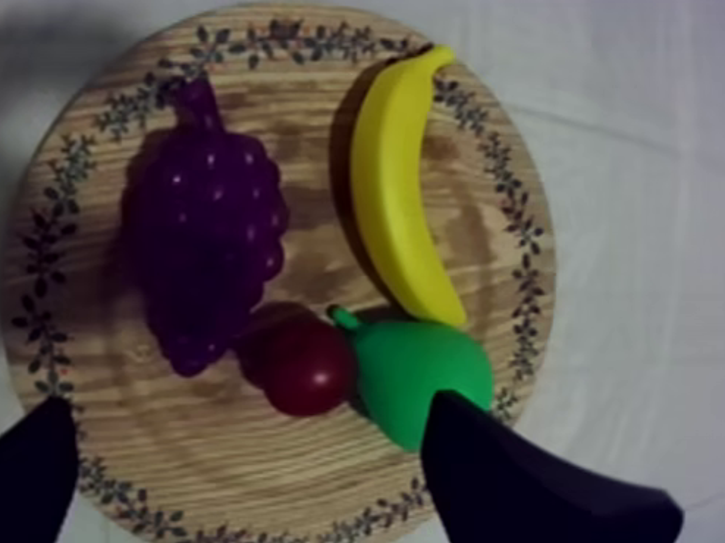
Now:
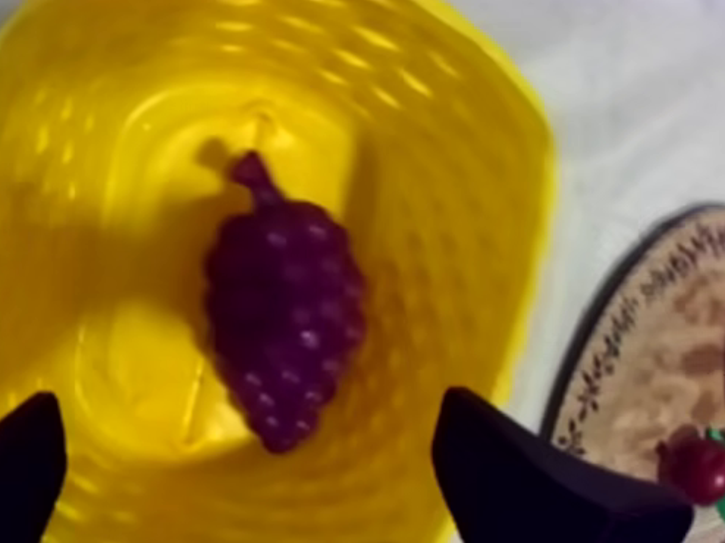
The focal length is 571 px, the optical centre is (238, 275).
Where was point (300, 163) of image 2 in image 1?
out of view
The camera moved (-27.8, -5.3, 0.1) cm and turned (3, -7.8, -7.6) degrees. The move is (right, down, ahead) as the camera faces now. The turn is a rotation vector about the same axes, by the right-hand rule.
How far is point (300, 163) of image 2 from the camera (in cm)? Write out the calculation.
Match in image 1: out of view, so can't triangulate
Depth by eye: about 26.5 cm
